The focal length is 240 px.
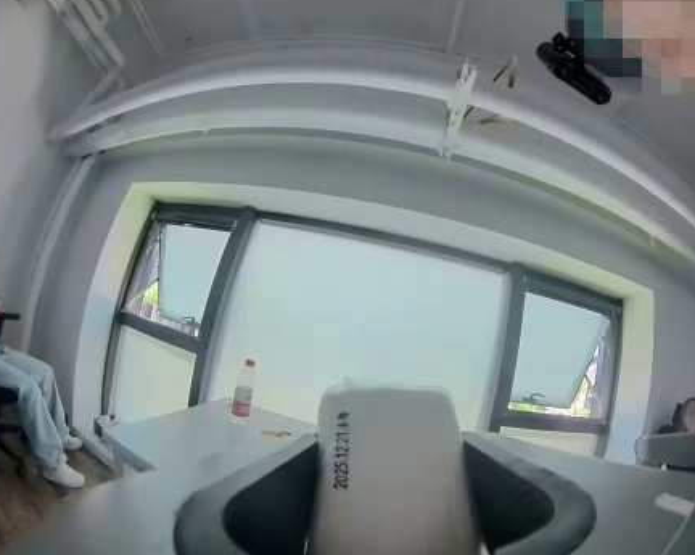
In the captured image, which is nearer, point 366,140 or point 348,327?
point 366,140

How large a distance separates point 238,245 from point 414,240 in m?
1.023

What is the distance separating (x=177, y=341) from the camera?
1.332 metres

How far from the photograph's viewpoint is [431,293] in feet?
4.354

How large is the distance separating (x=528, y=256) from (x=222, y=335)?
5.884 feet

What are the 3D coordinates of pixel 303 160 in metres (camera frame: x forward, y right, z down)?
(1.249, -0.237, -0.611)

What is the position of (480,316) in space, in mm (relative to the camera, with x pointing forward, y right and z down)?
(1251, 761, 208)

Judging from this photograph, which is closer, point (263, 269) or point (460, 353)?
point (460, 353)

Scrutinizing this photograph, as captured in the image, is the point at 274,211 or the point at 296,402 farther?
the point at 274,211

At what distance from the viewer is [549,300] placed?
1261 mm

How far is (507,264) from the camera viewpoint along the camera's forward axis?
1.243 m

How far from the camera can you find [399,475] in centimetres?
7.4

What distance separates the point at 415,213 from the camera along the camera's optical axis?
110.2 cm

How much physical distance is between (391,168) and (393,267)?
543 mm

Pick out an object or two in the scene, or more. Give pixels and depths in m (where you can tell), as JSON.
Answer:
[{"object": "bottle", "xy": [245, 386], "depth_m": 0.725}, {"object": "white packet", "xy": [396, 523]}]

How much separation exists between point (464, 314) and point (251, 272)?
1295mm

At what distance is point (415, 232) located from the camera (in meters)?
1.276

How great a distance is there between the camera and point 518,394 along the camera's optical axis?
1227 millimetres
